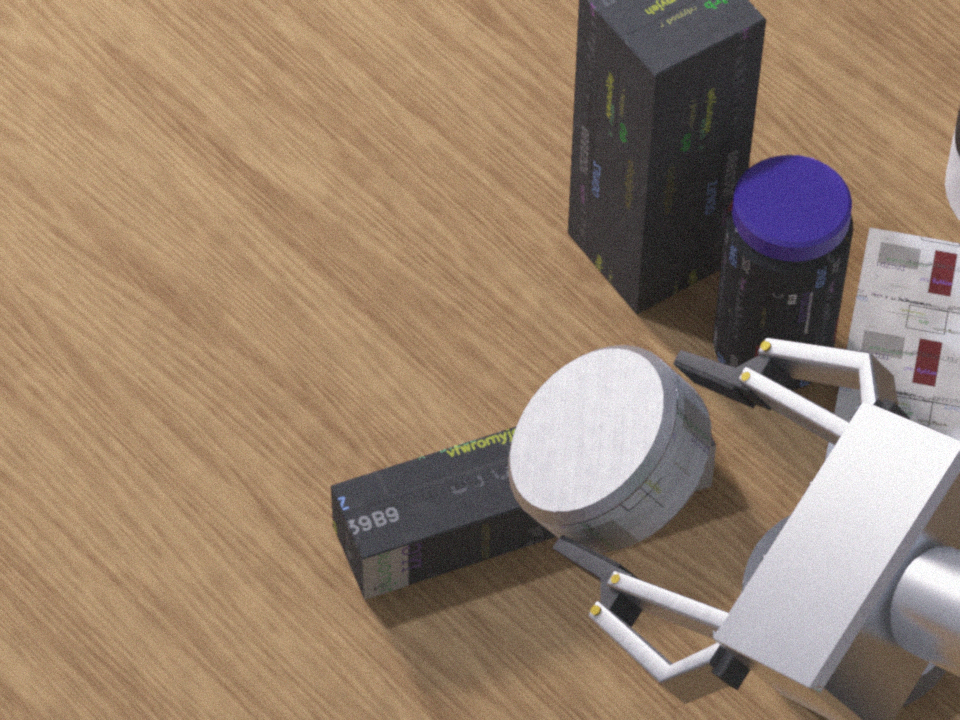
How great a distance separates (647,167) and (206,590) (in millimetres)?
301

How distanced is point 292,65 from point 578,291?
0.219 meters

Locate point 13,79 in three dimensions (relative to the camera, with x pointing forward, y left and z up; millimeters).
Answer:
(1803, 256, 154)

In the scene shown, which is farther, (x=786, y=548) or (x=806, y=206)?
(x=806, y=206)

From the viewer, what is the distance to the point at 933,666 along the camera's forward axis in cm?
156.6

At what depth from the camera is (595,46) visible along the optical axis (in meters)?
1.600

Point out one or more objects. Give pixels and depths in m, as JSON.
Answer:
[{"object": "box", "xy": [660, 137], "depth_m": 1.599}]

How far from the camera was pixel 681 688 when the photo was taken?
4.219 ft

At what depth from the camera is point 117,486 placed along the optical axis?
1.650m

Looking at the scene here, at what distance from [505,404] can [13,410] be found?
0.251 metres

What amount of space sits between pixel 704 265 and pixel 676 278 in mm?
18

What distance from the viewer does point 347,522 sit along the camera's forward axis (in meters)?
1.593

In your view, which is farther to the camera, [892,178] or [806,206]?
[892,178]

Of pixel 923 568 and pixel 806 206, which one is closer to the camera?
pixel 923 568

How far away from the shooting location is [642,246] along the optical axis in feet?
5.463

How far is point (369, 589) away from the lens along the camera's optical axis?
5.269ft

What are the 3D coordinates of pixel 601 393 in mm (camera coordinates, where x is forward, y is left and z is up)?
(1373, -51, -14)

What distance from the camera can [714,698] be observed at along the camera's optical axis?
1.583m
